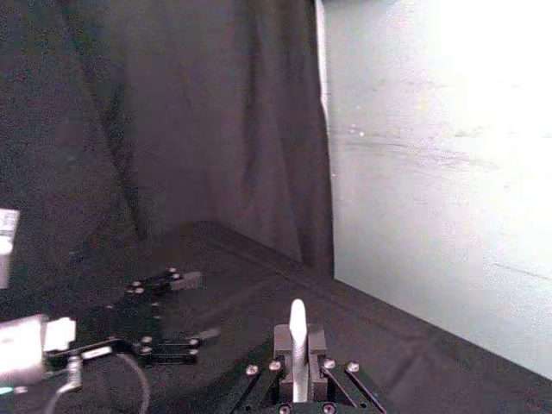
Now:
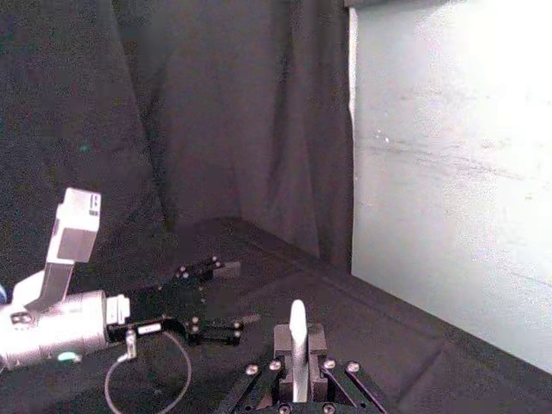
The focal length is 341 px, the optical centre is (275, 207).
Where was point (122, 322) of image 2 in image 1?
[64, 347]
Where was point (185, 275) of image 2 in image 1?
[139, 290]
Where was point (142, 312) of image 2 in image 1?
[88, 335]
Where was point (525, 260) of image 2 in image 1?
[505, 250]
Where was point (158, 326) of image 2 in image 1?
[107, 349]
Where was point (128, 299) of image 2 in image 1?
[73, 322]
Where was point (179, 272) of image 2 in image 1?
[132, 288]
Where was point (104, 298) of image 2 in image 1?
[44, 323]
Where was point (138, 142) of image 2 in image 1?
[100, 149]
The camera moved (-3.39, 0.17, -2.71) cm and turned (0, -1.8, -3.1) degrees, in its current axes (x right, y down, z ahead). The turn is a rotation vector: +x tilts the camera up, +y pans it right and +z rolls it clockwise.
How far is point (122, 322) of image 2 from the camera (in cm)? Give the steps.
Same point in image 1: (64, 347)
Lens distortion: small
Corrected for the turn = (64, 347) rotated by (0, 1.8, 3.1) degrees = (71, 333)
Disparity in x = 71 − 122 = -51 px
Pixels from centre = 71 − 275 = -204 px
Depth = (focal length × move right − pixels from centre × move ahead) / disparity = (341 × (-3.39) − (-204) × (-2.71)) / (-51) = (-1155.99 − 552.84) / (-51) = -1708.83 / (-51) = 33.5 cm
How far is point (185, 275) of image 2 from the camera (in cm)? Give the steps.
Same point in image 1: (139, 290)
Lens distortion: small
Corrected for the turn = (139, 290) rotated by (0, 1.8, 3.1) degrees = (147, 282)
Disparity in x = 147 − 185 = -38 px
Pixels from centre = 147 − 275 = -128 px
Depth = (focal length × move right − pixels from centre × move ahead) / disparity = (341 × (-3.39) − (-128) × (-2.71)) / (-38) = (-1155.99 − 346.88) / (-38) = -1502.87 / (-38) = 39.5 cm
